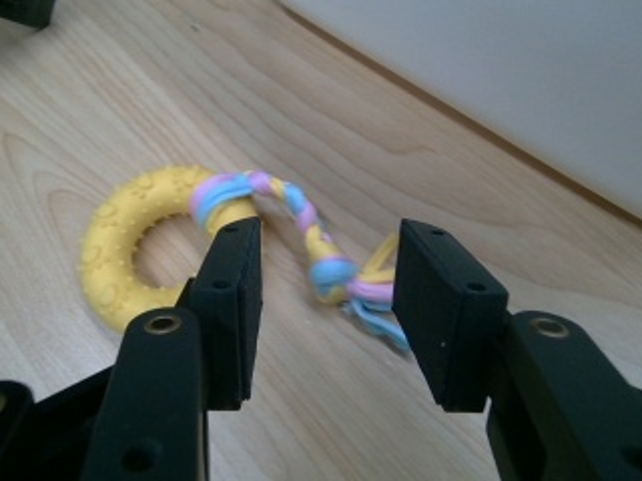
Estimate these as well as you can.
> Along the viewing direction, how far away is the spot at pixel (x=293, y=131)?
196 mm
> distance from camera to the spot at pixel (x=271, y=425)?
146 mm
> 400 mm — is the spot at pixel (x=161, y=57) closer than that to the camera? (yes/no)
Yes
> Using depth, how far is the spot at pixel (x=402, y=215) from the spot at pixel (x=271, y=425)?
94 mm
